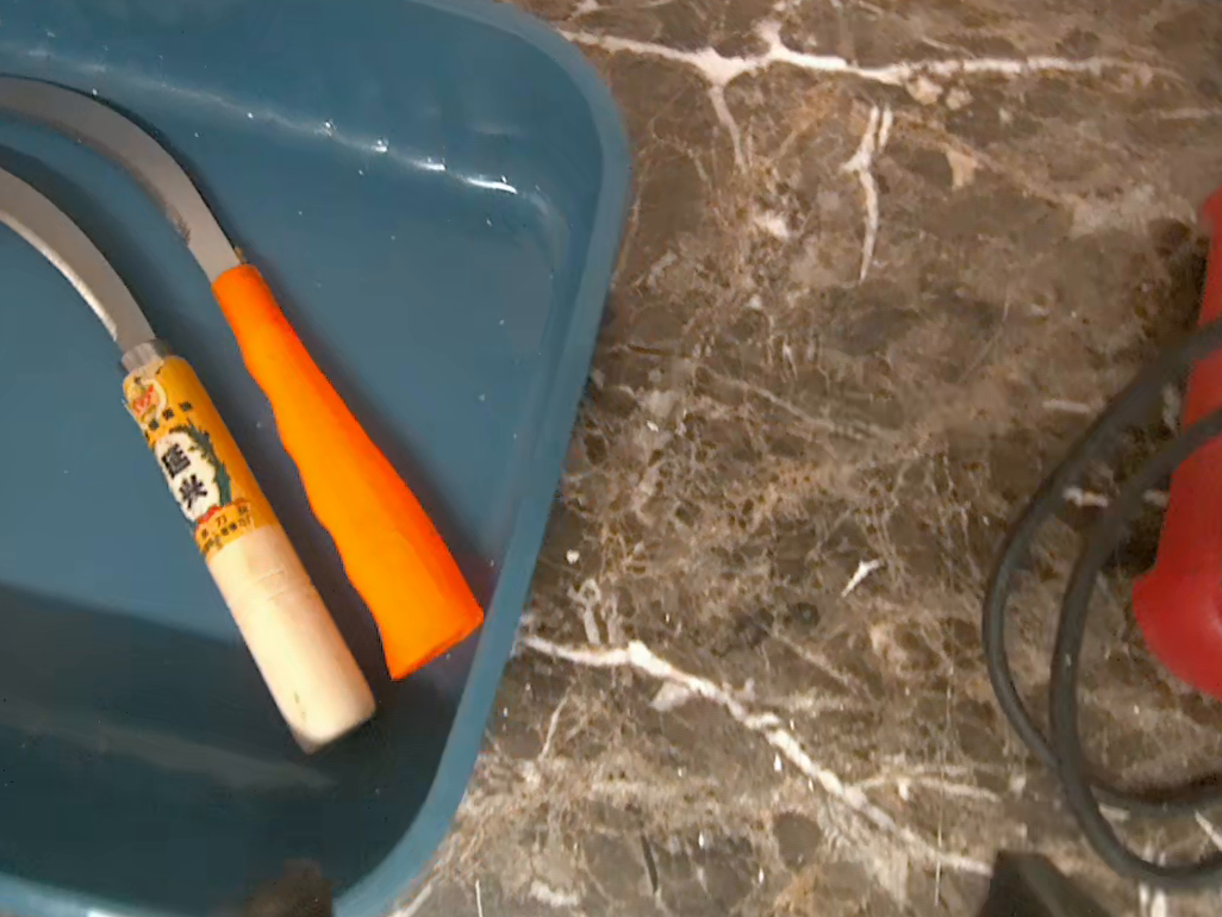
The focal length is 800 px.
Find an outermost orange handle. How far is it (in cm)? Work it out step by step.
Position in the image: (398, 561)
Endpoints: (270, 289), (441, 652)
Size in the image = sqrt((441 - 270)^2 + (652 - 289)^2) = 401 px
Real size: about 13.4 cm
Depth = focal length * real size / size in the image = 800 * 13.4 / 401 = 26.7 cm
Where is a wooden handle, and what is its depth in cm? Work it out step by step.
Position in the image: (279, 611)
Endpoints: (145, 367), (344, 733)
Size in the image = sqrt((344 - 145)^2 + (733 - 367)^2) = 417 px
Real size: about 12.5 cm
Depth = focal length * real size / size in the image = 800 * 12.5 / 417 = 24.0 cm
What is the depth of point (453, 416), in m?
0.275
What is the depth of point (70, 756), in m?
0.241
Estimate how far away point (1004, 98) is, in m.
0.325
